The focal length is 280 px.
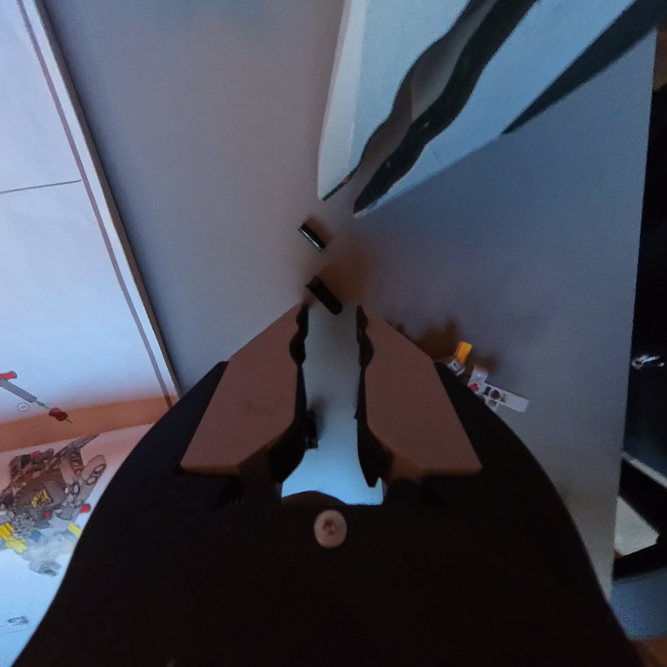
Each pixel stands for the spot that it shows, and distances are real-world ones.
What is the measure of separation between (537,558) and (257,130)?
178 mm

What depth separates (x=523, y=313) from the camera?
0.17 m

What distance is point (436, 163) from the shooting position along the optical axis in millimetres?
111

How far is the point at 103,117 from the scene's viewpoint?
126mm

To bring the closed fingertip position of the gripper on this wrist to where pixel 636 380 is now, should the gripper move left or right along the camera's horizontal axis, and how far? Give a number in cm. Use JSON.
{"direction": "right", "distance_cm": 23.2}

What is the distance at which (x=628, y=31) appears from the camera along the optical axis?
0.272ft

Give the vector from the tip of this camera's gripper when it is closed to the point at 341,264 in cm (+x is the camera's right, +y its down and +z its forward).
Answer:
(0.5, -2.3, 0.1)

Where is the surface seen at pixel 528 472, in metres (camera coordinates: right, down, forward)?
(0.044, 0.031, 0.063)

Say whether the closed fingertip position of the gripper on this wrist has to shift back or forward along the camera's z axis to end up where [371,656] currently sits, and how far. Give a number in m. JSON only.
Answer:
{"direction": "back", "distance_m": 0.115}

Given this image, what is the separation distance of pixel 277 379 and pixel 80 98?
156mm

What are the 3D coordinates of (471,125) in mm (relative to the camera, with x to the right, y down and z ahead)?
(49, -74, 100)

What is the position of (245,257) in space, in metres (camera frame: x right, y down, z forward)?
(-0.046, -0.039, 0.146)

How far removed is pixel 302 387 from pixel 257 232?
3.70 inches

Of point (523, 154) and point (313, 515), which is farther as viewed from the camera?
point (523, 154)

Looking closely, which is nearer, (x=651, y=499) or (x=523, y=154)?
(x=523, y=154)

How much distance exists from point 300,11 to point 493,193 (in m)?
0.13

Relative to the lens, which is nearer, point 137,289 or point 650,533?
point 137,289

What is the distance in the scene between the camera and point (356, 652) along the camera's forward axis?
0.04 m

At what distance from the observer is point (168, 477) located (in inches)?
2.42

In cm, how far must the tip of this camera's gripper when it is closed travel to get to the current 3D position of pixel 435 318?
6.3

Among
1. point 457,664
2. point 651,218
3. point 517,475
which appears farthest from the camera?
point 651,218

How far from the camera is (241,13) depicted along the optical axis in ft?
0.41

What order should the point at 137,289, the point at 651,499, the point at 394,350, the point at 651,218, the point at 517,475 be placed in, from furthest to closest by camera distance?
1. the point at 651,499
2. the point at 651,218
3. the point at 137,289
4. the point at 394,350
5. the point at 517,475

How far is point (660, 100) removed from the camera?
0.809 feet

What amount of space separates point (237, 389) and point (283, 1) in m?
0.17

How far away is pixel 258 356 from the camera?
0.10 m

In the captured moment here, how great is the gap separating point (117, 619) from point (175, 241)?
0.14 m
